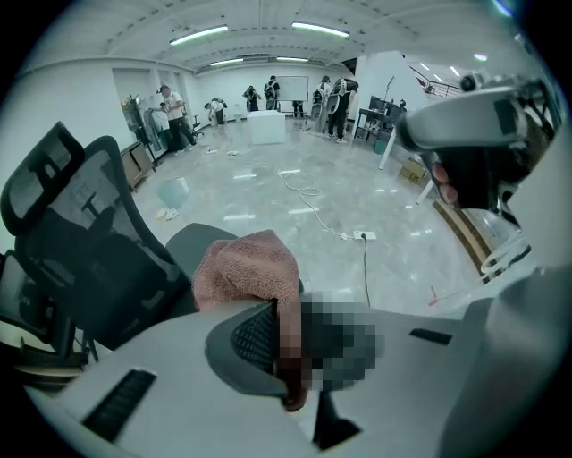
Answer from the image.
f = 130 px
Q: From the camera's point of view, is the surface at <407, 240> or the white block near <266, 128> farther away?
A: the white block near <266, 128>
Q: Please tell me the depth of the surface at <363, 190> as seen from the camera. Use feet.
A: 4.9 ft
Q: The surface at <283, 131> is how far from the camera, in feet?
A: 8.0 ft
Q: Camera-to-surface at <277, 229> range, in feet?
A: 3.7 ft
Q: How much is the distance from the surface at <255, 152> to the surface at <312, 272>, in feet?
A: 7.5 ft
